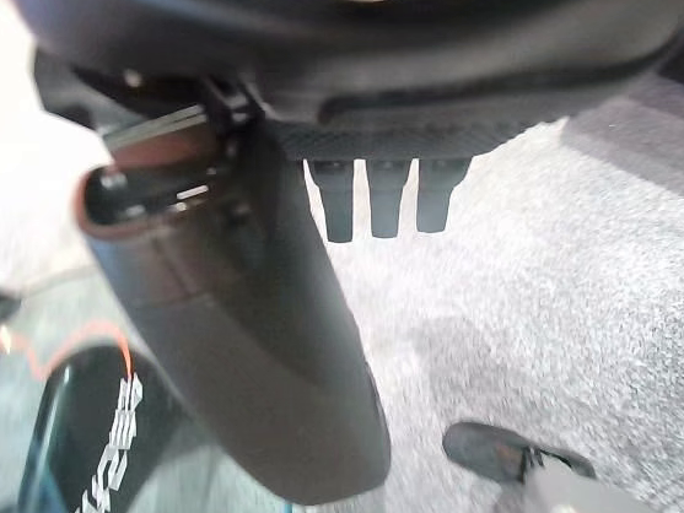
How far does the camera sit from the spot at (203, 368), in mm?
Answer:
Close to 73 millimetres.
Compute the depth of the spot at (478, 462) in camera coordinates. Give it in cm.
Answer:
49.5 centimetres.
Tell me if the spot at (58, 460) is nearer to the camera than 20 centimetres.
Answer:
no
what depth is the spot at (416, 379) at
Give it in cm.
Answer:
58.1 centimetres.
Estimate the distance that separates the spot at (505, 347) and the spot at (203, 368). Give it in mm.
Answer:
Approximately 564 millimetres.
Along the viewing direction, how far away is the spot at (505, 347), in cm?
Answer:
55.2 centimetres.
